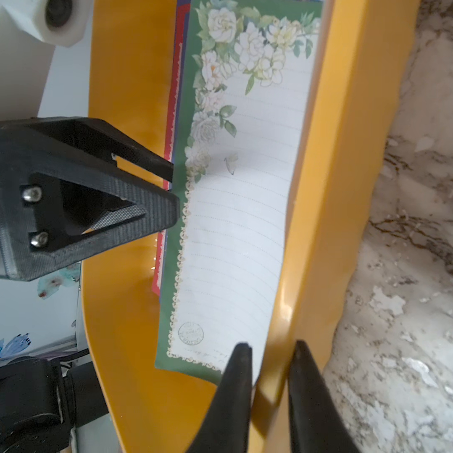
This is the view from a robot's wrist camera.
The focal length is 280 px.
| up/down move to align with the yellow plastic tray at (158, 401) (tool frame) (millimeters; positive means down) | 137 |
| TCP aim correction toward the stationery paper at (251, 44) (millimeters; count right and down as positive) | [-8, -89] |
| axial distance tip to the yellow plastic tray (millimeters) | 65 |
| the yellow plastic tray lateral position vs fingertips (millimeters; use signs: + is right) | -81 |
